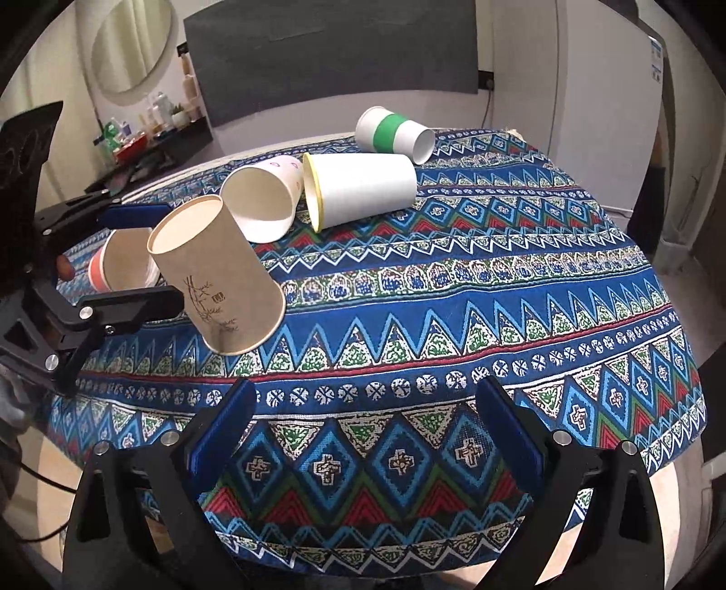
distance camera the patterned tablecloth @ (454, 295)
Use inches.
7.3 inches from the camera.
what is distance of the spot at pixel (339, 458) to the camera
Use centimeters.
Roughly 12.5 centimeters.
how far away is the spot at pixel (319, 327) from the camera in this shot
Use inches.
I'd say 7.1 inches.
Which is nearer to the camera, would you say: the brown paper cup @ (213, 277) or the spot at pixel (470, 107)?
It's the brown paper cup @ (213, 277).
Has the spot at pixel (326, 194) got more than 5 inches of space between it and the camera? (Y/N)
Y
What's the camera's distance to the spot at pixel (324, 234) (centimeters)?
24.7 centimeters from the camera.
